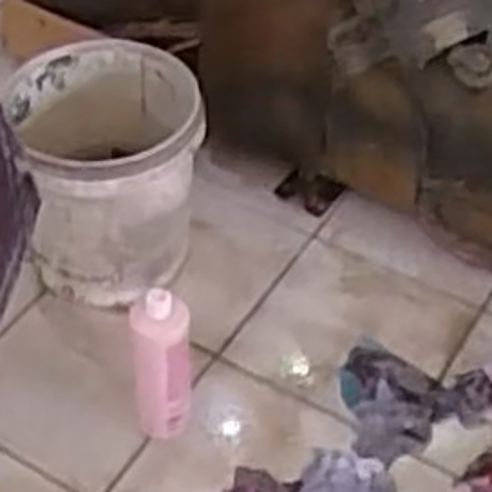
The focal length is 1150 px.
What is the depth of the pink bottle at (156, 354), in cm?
154.0
